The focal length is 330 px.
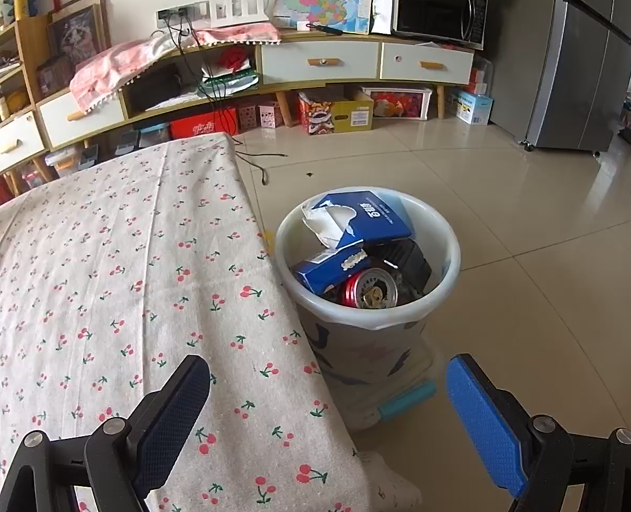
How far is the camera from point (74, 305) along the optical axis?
24.7cm

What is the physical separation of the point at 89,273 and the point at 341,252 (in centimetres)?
25.8

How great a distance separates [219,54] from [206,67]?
84mm

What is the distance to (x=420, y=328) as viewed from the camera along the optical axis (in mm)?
327

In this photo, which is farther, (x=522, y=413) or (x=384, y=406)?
(x=384, y=406)

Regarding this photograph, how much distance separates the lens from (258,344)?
227 mm

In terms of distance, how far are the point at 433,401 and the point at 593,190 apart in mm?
1302

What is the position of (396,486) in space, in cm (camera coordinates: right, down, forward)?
(6.8, 19.6, 21.9)

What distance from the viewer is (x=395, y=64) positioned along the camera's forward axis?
115.7 cm

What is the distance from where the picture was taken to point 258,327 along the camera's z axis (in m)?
0.237

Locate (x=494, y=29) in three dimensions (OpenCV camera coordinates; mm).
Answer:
(854, -1125, 1120)

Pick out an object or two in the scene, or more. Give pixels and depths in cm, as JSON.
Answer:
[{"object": "smaller blue carton", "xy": [327, 268], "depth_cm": 27.8}, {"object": "blue tissue box", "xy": [369, 216], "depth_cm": 28.0}, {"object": "round white plastic waste bin", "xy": [448, 263], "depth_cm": 30.5}, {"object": "red drink can", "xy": [369, 289], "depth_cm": 27.9}]

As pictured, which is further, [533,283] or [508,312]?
[533,283]

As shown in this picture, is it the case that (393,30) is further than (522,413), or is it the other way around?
(393,30)

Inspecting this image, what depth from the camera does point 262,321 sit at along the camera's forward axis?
0.241 meters

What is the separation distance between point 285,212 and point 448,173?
0.589 m

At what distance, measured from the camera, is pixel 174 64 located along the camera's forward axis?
42.96 inches

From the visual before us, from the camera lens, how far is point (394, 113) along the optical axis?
136.3cm
